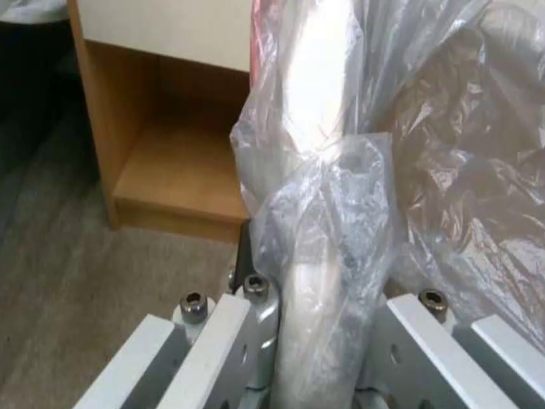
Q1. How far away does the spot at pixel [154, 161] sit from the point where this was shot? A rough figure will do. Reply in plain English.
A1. The estimated depth of the spot at pixel [154, 161] from the camera is 62 cm.

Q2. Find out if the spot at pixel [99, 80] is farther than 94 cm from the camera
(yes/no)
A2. no

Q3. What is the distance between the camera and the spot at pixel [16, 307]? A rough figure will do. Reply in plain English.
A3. The spot at pixel [16, 307] has a depth from the camera of 47 cm.

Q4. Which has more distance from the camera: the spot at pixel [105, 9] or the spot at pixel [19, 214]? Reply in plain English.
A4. Of the spot at pixel [19, 214] and the spot at pixel [105, 9], the more distant from the viewpoint is the spot at pixel [19, 214].

